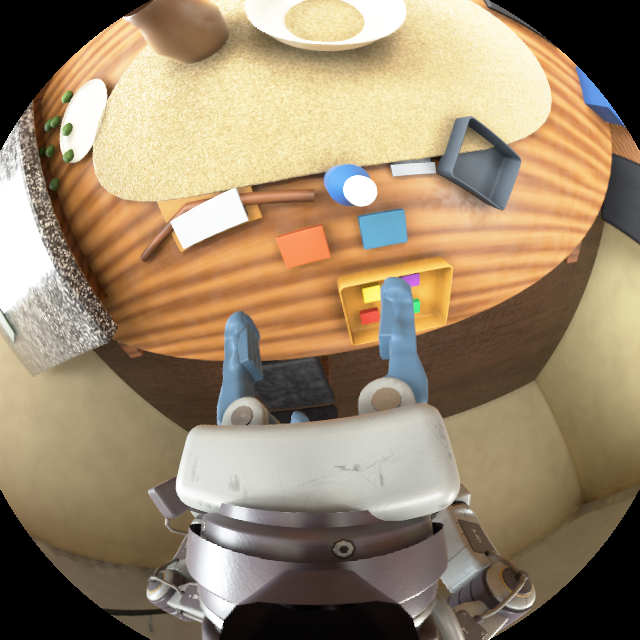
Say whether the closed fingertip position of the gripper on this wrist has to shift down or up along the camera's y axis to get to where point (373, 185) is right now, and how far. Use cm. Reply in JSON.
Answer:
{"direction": "up", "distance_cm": 10.8}

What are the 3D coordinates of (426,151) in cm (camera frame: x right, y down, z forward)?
(16.8, -26.5, 24.2)

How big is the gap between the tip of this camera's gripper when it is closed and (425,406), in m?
0.09

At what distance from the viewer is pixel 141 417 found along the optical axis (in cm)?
223.7

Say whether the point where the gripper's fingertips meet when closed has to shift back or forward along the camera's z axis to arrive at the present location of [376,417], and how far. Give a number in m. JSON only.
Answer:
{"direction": "back", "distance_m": 0.078}

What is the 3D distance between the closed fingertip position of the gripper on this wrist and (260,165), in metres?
0.28

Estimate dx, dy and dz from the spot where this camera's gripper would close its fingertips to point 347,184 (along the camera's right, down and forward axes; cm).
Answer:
(2.6, -10.8, 3.6)

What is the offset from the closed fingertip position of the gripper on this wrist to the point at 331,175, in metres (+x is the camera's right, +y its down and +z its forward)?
(0.015, -0.152, 0.080)

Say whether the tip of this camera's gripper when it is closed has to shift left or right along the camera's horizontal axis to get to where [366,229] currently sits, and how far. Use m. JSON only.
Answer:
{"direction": "right", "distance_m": 0.079}

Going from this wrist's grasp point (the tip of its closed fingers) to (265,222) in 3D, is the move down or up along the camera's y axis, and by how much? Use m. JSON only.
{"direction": "up", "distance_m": 0.157}

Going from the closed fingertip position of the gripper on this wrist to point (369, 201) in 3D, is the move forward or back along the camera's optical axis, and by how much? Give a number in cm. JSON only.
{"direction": "forward", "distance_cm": 4.5}

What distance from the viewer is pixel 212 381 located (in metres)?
1.97

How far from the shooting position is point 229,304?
1.440 ft

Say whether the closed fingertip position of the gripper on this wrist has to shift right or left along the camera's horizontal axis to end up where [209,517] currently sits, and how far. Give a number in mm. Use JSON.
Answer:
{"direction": "left", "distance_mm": 22}

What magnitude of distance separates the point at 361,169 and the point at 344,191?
0.193ft

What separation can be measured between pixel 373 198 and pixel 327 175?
4.26 inches

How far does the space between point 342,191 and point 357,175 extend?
0.093 feet

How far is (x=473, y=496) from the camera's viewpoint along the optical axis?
1.75 metres

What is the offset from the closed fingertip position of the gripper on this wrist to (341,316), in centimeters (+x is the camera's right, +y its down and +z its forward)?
(4.9, -0.1, 34.5)

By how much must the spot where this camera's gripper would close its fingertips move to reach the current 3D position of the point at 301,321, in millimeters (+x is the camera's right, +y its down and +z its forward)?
(-38, 10, 351)
